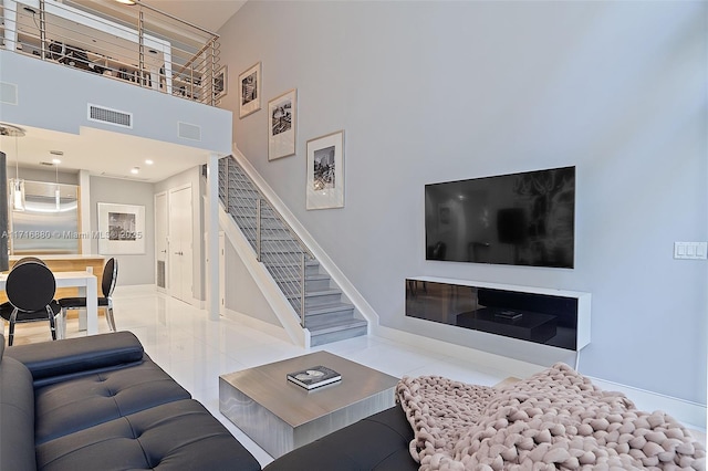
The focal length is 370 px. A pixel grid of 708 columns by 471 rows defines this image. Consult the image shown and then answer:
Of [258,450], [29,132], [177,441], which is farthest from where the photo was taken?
[29,132]

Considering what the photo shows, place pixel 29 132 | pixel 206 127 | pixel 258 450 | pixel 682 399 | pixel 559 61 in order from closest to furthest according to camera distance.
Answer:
1. pixel 258 450
2. pixel 682 399
3. pixel 559 61
4. pixel 29 132
5. pixel 206 127

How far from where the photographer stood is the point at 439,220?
3883 millimetres

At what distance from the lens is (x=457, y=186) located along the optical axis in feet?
12.2

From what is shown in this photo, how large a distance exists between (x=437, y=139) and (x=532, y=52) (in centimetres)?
116

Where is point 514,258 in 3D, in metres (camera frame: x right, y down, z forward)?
(1.45, 0.20, 3.30)

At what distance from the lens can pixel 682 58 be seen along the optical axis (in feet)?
8.32

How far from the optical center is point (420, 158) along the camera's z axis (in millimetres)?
4148

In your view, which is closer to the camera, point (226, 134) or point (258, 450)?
point (258, 450)

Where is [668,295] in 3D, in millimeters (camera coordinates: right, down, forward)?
(2223, 426, 2590)

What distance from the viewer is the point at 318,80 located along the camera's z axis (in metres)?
5.54

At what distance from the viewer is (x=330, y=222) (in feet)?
17.4

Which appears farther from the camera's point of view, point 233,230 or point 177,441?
point 233,230

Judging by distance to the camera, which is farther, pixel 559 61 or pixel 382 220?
pixel 382 220

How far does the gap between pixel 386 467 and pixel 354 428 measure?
0.24m

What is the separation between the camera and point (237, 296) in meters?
5.48

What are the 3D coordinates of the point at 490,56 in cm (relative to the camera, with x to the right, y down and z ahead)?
(132, -173, 354)

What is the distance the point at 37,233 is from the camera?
6.67 metres

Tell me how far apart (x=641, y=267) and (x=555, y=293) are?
60 cm

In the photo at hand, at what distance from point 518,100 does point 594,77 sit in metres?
0.61

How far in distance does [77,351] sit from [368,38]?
4517 millimetres

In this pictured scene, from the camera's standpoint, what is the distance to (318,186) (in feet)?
18.1

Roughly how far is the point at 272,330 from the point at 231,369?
48.9 inches
